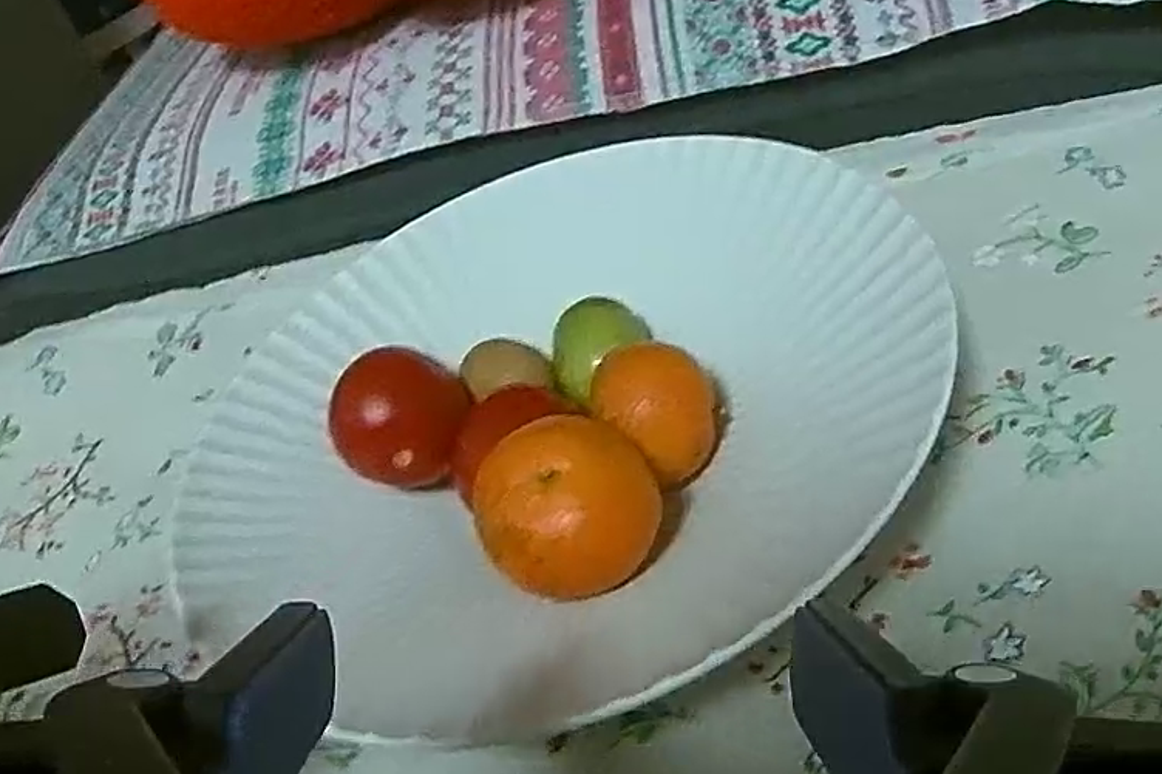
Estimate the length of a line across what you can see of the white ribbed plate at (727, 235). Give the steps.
True span ≈ 20.1 cm
Edge pixels: (201, 627), (939, 258)
Span in pixels = √((939 − 201)² + (627 − 258)²) = 825 px
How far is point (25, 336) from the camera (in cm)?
46.6
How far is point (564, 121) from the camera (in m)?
0.42
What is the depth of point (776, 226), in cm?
31.9
